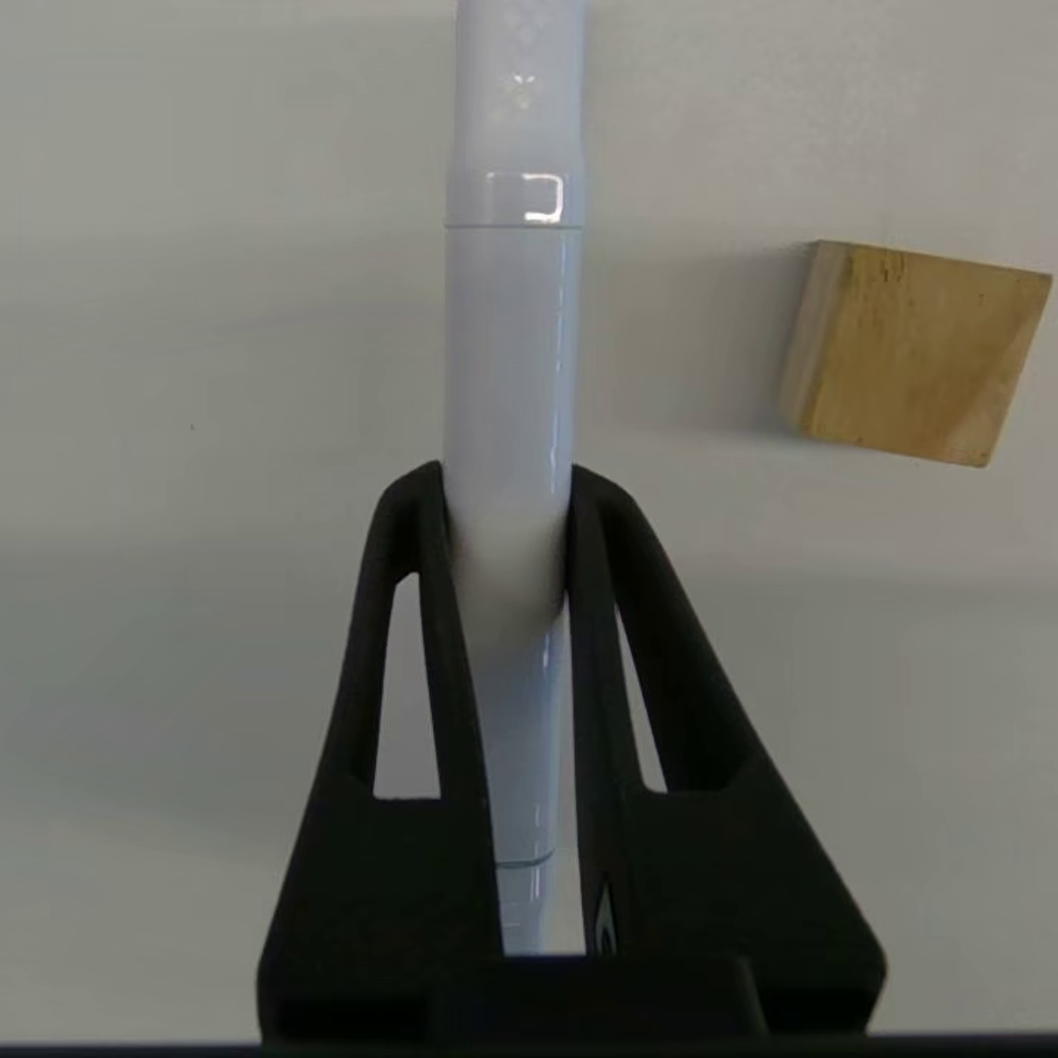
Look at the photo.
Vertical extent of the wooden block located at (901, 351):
2.4 centimetres
